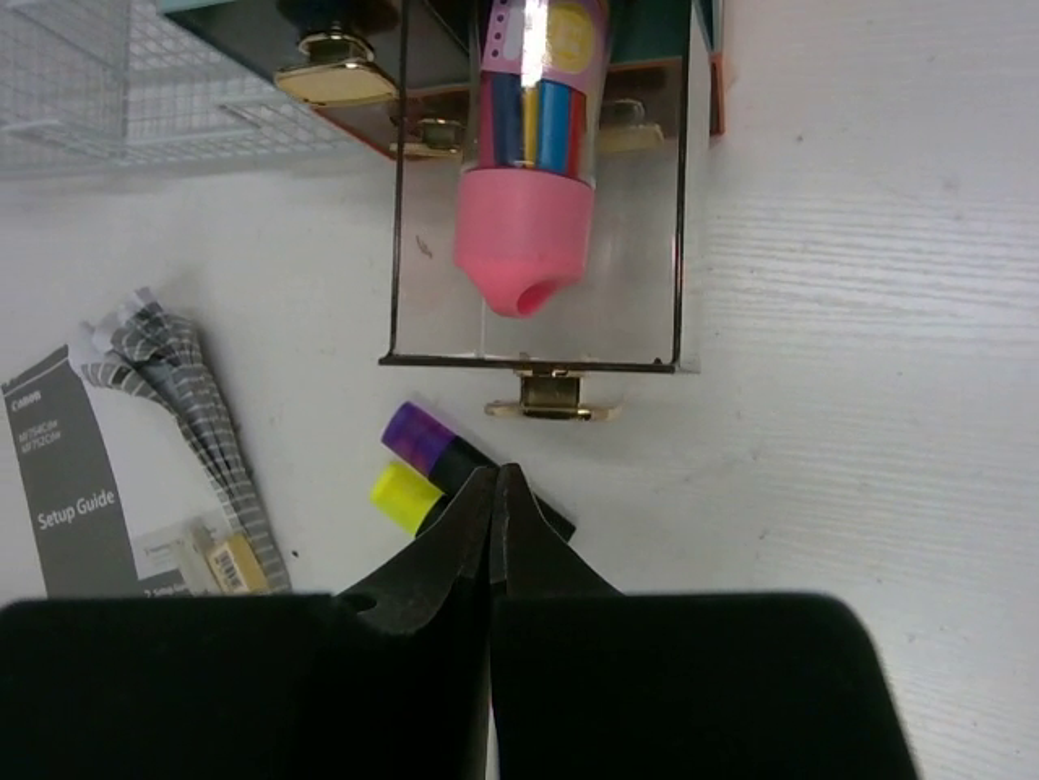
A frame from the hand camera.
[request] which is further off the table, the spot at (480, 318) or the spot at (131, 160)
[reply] The spot at (480, 318)
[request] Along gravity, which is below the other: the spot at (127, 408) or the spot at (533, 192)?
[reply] The spot at (127, 408)
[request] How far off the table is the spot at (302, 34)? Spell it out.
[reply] Twelve centimetres
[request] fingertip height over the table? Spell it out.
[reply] Sixteen centimetres
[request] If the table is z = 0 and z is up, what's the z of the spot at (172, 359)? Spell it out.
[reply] Four centimetres
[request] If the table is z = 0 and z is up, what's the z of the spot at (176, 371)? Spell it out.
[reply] Three centimetres
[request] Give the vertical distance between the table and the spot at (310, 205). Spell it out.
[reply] Zero centimetres
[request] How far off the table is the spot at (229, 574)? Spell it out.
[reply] Three centimetres
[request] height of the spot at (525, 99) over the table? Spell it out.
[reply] Twelve centimetres
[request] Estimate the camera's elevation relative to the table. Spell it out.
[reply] Thirty centimetres
